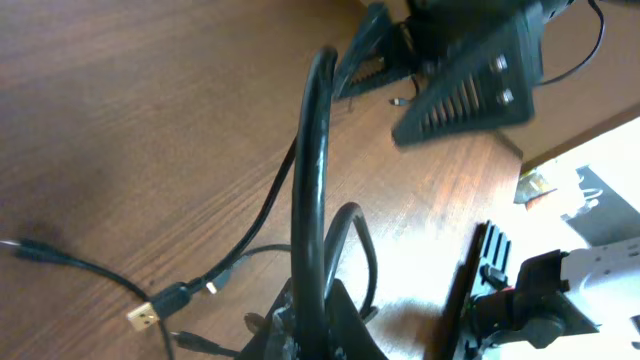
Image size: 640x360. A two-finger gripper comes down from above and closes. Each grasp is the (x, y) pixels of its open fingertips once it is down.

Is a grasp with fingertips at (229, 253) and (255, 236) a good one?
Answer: No

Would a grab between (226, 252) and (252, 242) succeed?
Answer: No

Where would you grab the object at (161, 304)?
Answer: [[224, 250], [240, 263]]

